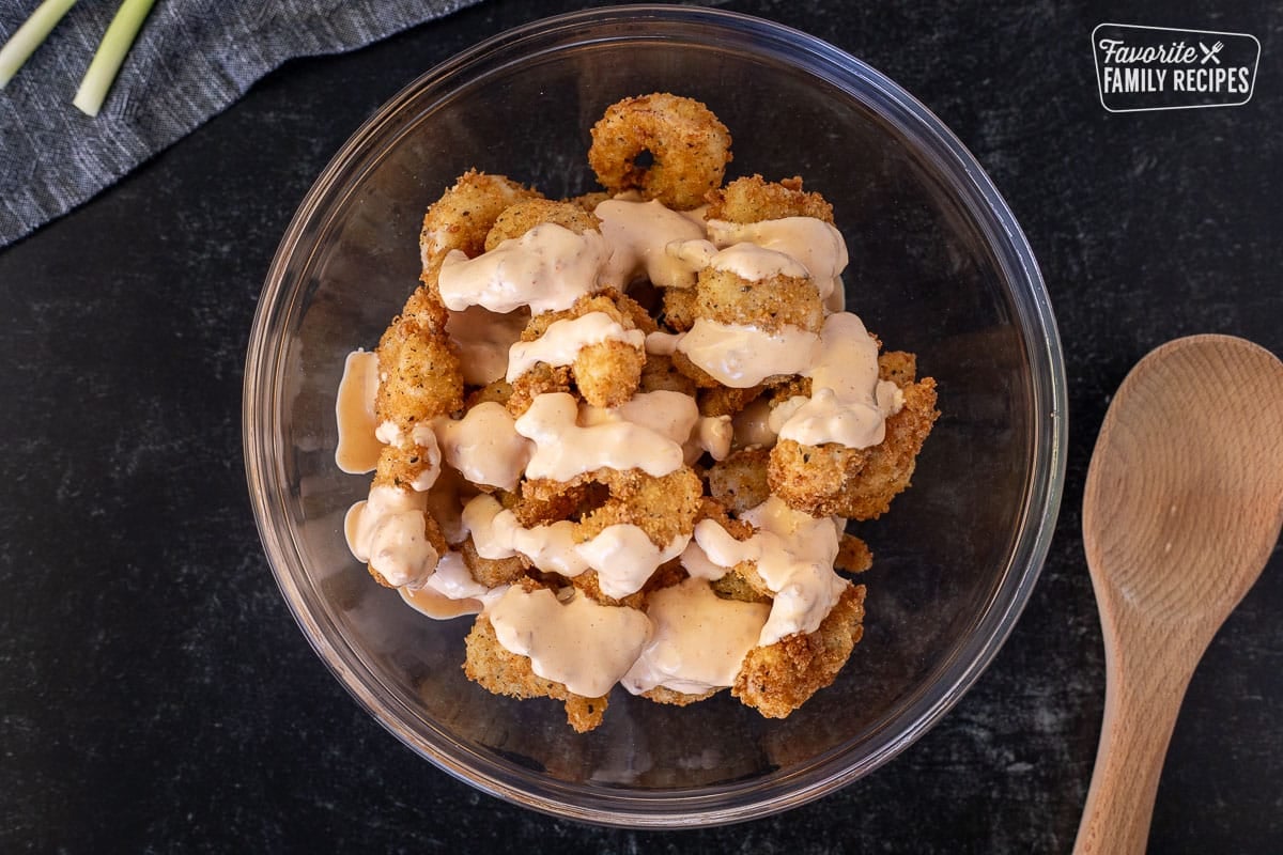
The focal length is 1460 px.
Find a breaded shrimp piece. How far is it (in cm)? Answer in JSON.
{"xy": [855, 467], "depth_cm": 41.2}
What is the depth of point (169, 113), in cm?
50.6
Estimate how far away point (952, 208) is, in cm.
47.9
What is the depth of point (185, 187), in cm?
50.7
